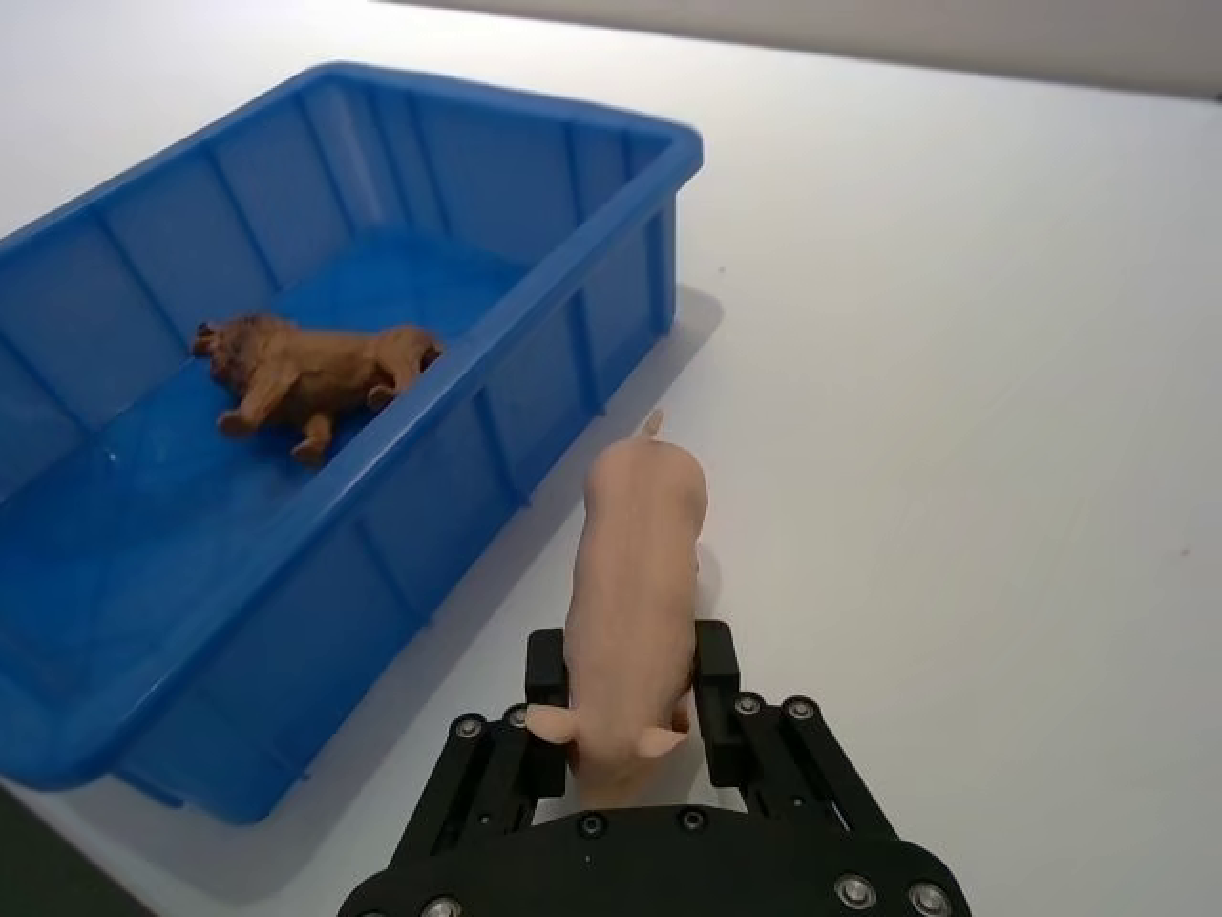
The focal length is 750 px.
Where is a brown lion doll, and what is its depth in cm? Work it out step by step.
Pixel: (314, 369)
Opposite edges: (308, 463), (319, 330)
Size in the image = √((319 − 308)² + (463 − 330)²) = 133 px
True size ≈ 4.7 cm
Distance from the camera = focal length × true size ÷ size in the image = 750 × 4.7 ÷ 133 = 26.5 cm
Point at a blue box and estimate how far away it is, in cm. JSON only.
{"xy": [478, 459], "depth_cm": 20.5}
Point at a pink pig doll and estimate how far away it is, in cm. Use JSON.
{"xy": [642, 554], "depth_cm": 16.6}
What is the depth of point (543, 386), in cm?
22.4
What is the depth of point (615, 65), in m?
0.460
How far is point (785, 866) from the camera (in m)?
0.101
